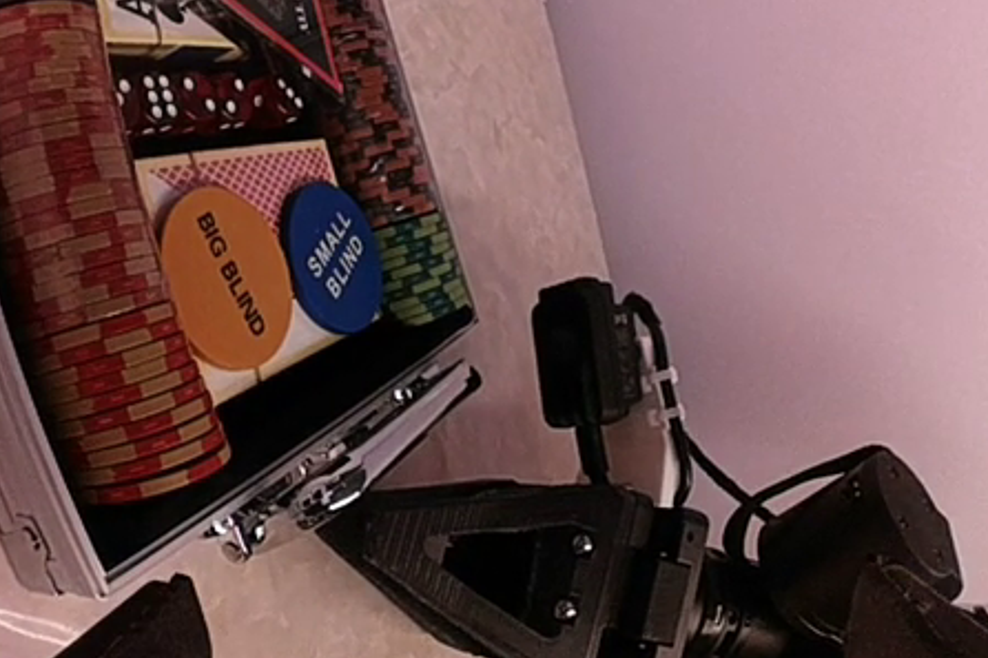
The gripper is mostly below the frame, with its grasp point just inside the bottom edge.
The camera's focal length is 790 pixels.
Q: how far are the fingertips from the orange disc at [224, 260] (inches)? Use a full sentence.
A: The straight-line distance between the gripper tips and the orange disc at [224, 260] is 5.2 inches.
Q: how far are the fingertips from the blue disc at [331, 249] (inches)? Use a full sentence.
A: The straight-line distance between the gripper tips and the blue disc at [331, 249] is 6.4 inches.
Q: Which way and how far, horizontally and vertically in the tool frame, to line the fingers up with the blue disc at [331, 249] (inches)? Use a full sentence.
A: Aligning the claw with the blue disc at [331, 249] in the tool frame takes 2.2 inches to the left and 0.8 inches down.
